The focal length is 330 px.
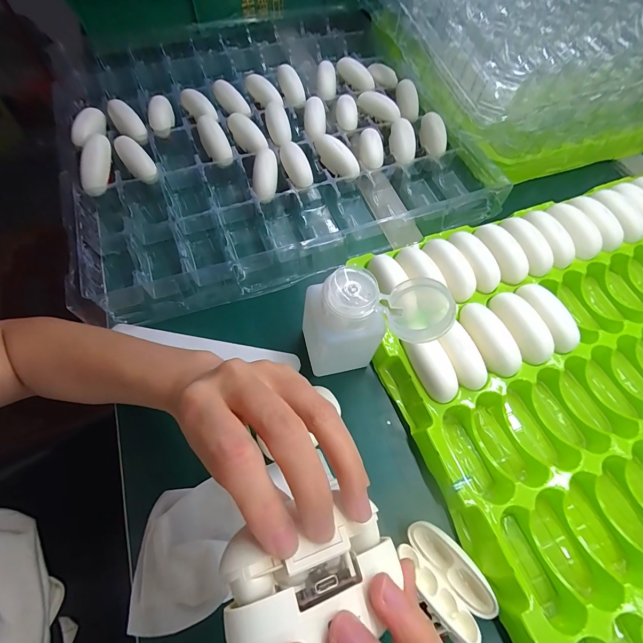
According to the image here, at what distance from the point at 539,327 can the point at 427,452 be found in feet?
0.470

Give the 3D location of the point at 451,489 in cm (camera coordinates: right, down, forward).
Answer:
(9.3, 12.0, 23.7)

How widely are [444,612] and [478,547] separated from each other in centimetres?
4.7

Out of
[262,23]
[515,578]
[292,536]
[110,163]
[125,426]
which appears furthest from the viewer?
[262,23]

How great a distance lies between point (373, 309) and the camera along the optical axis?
212 millimetres

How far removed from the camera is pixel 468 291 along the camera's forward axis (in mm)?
304

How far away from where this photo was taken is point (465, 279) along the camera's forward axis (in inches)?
11.92

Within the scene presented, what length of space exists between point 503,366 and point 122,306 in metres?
0.340

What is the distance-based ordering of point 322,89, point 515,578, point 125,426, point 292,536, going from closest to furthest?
point 292,536 → point 515,578 → point 125,426 → point 322,89

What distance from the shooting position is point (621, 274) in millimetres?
359

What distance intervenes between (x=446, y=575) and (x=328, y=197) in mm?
359

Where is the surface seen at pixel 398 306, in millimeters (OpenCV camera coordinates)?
(52, -10, 224)

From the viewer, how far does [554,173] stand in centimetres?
43.1

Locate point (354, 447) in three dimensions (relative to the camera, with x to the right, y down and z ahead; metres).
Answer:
(0.013, 0.052, 0.136)

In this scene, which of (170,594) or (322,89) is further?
(322,89)

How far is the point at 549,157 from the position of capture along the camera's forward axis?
1.345 feet

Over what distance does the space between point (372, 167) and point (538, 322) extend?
0.773ft

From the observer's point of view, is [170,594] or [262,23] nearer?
[170,594]

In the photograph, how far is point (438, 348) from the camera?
25.8 centimetres

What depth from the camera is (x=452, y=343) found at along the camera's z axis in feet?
0.851

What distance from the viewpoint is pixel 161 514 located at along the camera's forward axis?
0.237 m

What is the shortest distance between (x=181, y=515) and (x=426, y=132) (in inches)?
18.50

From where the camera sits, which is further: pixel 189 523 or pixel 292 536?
pixel 189 523
